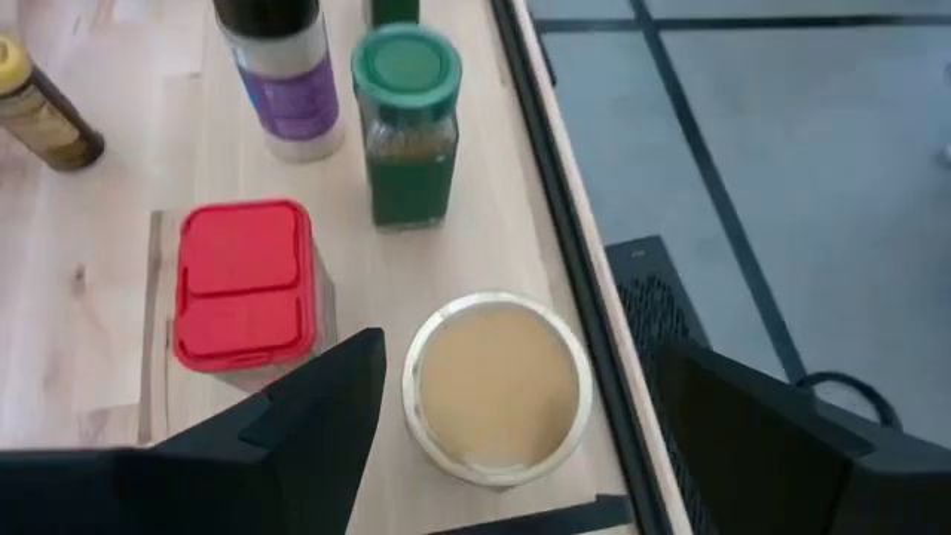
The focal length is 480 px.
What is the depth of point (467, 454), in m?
0.136
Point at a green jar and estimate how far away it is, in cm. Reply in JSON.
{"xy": [404, 61], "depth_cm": 19.3}
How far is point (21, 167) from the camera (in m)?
0.420
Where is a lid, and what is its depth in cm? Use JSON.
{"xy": [245, 297], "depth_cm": 17.3}
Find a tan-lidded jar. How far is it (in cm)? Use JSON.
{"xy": [497, 370], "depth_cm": 14.6}
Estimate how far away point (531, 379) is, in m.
0.146
